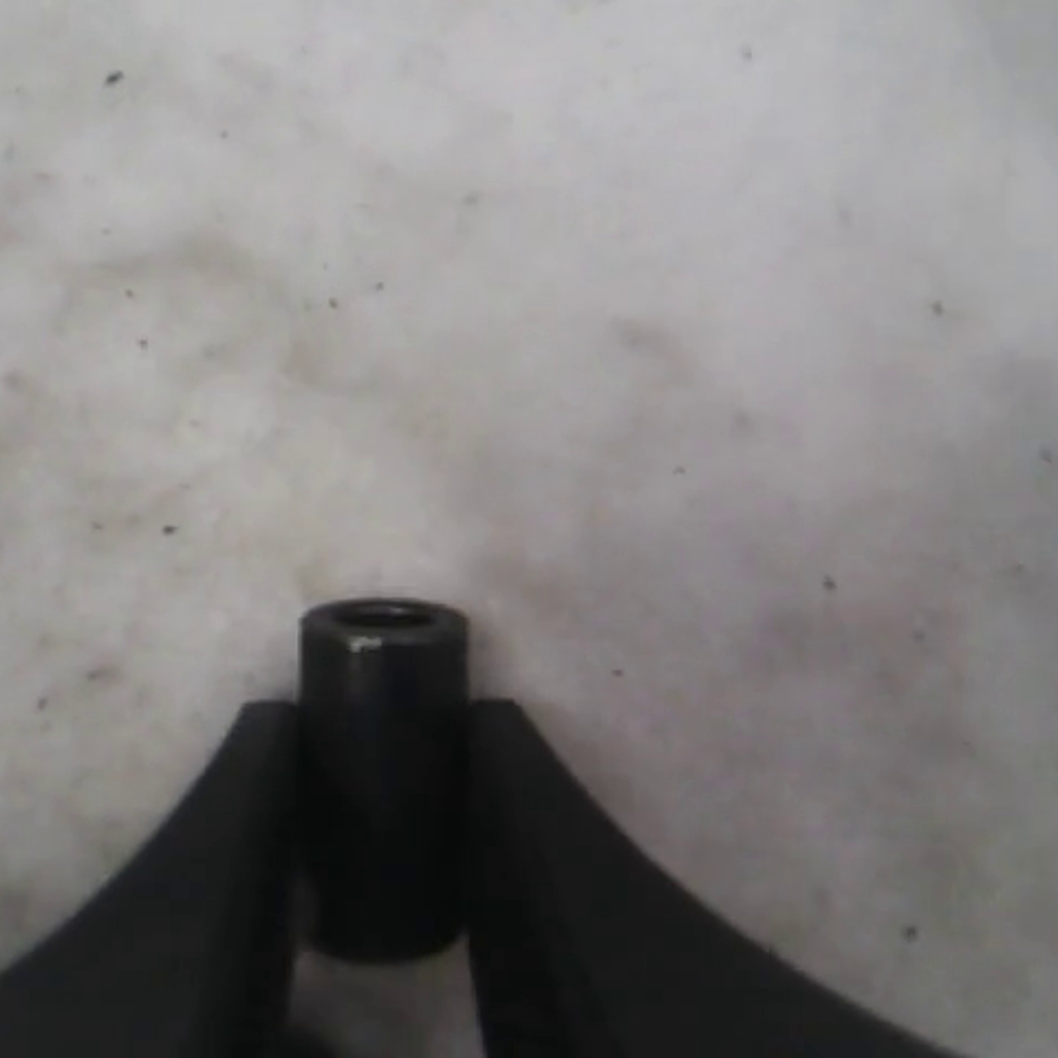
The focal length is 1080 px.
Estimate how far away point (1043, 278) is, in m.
0.115
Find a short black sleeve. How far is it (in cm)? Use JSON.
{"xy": [384, 662], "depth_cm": 10.3}
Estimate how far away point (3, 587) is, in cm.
12.1
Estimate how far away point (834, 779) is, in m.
0.122
